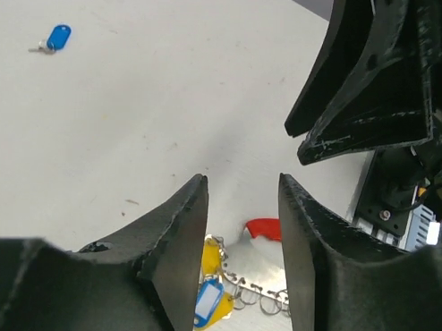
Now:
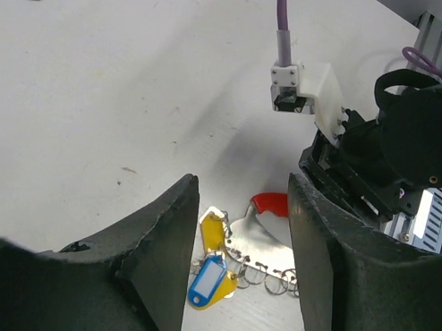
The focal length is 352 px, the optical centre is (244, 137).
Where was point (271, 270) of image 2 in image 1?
[265, 291]
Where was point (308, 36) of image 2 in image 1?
[294, 74]
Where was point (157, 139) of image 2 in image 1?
[158, 172]
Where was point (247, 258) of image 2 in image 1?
[242, 280]
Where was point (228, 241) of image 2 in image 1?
[224, 265]
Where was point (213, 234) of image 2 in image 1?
[210, 259]
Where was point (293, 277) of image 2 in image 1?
[286, 297]
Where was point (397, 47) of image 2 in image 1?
hidden
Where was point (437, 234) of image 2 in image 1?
hidden
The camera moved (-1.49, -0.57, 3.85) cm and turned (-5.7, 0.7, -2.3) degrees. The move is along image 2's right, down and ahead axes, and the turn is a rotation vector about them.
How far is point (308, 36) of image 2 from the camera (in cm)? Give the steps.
In image 1: (294, 74)
Lens distortion: small
Corrected for the turn = (294, 74) rotated by (5.7, -0.7, 2.3) degrees = (294, 39)
Shift in x = 294 − 308 = -14 px
Pixels from centre = 294 − 244 = 50 px
Depth = (focal length × move right − pixels from centre × move ahead) ÷ shift = (352 × (-1.49) − 50 × 3.85) ÷ (-14) = (-524.48 − 192.5) ÷ (-14) = -716.98 ÷ (-14) = 51.2 cm
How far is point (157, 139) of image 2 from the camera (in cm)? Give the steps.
In image 1: (158, 172)
Lens distortion: small
Corrected for the turn = (158, 172) rotated by (5.7, -0.7, 2.3) degrees = (153, 133)
Shift in y = 133 − 139 = -6 px, too small to triangulate
Estimated depth ≈ 38.1 cm
